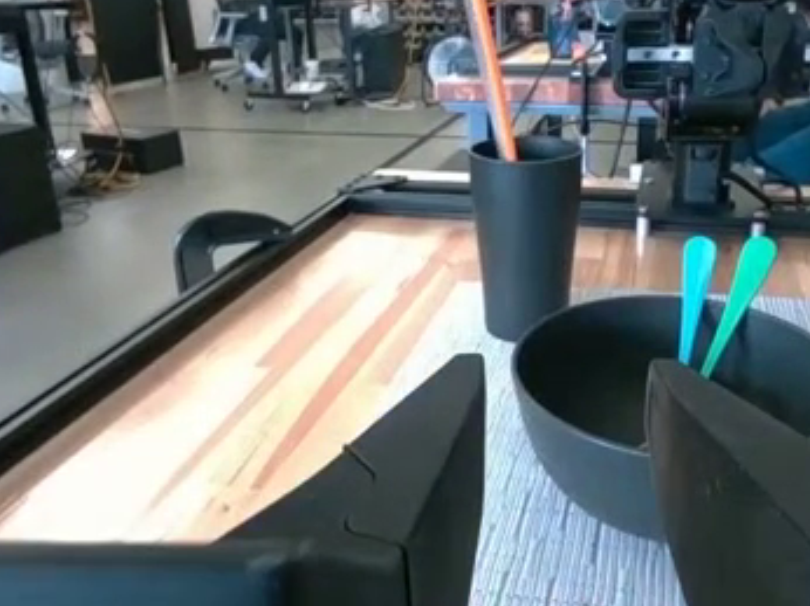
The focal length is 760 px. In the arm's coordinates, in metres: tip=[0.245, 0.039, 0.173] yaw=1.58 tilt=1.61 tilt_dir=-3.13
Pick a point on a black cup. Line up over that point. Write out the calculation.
Black cup: at (523, 190)
Spot straight below the gripper: below the image
Offset right in the image ≈ -0.006 m
Offset up in the image ≈ 0.379 m
Image right, in the arm's axes = (cos(yaw), sin(yaw)) = (cos(1.58), sin(1.58)) = (-0.009, 1.000)
Image up, in the arm's axes = (-sin(yaw), cos(yaw)) = (-1.000, -0.009)
Move = offset right × image right + offset up × image up = -0.006 × (-0.009, 1.000) + 0.379 × (-1.000, -0.009) = (-0.379, -0.009) m
Target = tip + move = (0.245, 0.039) + (-0.379, -0.009) = (-0.134, 0.030) m
Length of the move = √((-0.379)² + (-0.009)²) = 0.379 m
Already lined up (within 0.02 m)? 0.379 ≥ 0.02, so no
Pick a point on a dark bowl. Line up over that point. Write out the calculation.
Dark bowl: at (581, 361)
Spot straight below the gripper: below the image
Offset right in the image ≈ 0.025 m
Offset up in the image ≈ 0.272 m
Image right, in the arm's axes = (cos(yaw), sin(yaw)) = (cos(1.58), sin(1.58)) = (-0.009, 1.000)
Image up, in the arm's axes = (-sin(yaw), cos(yaw)) = (-1.000, -0.009)
Move = offset right × image right + offset up × image up = 0.025 × (-0.009, 1.000) + 0.272 × (-1.000, -0.009) = (-0.272, 0.023) m
Target = tip + move = (0.245, 0.039) + (-0.272, 0.023) = (-0.027, 0.062) m
Length of the move = √((-0.272)² + 0.023²) = 0.273 m
Already lined up (within 0.02 m)? 0.273 ≥ 0.02, so no
